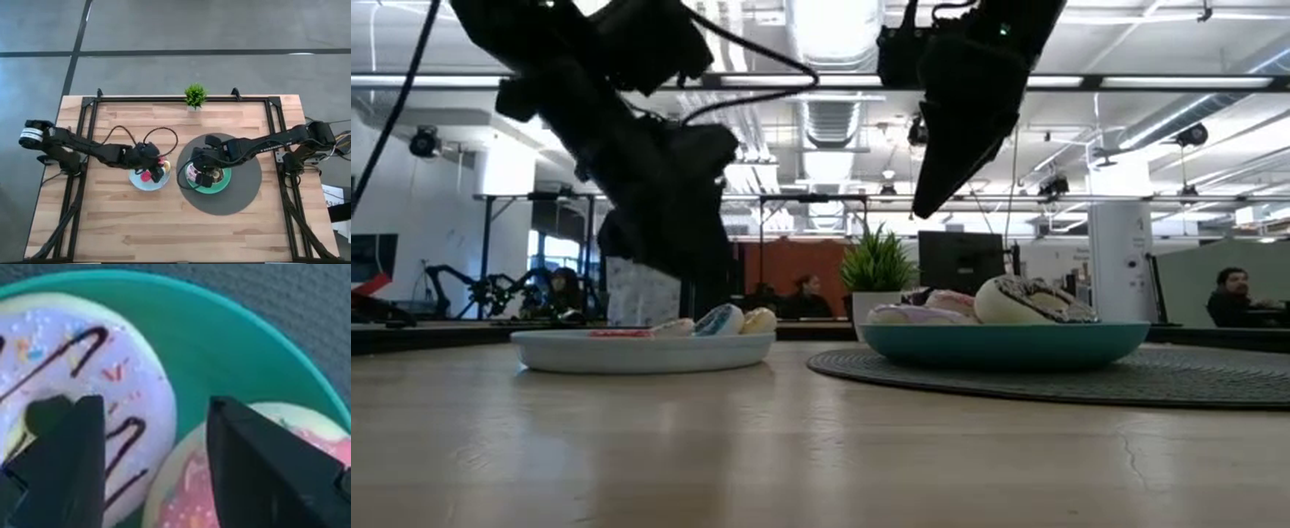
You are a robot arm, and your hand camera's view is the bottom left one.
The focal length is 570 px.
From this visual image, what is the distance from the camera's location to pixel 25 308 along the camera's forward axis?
0.575 ft

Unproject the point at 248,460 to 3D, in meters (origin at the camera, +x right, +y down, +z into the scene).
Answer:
(0.011, 0.009, 0.090)

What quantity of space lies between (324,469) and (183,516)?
3.98 inches

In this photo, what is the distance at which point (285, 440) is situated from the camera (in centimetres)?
9.0

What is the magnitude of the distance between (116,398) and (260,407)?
4.8cm

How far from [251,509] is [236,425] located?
1.4 cm

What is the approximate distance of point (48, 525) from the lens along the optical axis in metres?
0.062

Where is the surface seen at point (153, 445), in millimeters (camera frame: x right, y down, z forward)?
(-8, 16, 188)

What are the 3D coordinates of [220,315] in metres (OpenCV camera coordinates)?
(0.015, -0.029, 0.206)

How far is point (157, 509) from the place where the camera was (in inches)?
7.16

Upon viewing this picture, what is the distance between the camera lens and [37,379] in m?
0.177

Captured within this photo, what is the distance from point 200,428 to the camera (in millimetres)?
187

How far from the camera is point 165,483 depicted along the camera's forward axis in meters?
0.183

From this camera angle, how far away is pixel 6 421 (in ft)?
0.574

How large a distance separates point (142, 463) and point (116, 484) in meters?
0.011

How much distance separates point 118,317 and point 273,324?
0.077 m

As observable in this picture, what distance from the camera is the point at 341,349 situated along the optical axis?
244mm

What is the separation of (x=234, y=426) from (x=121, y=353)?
0.093 m
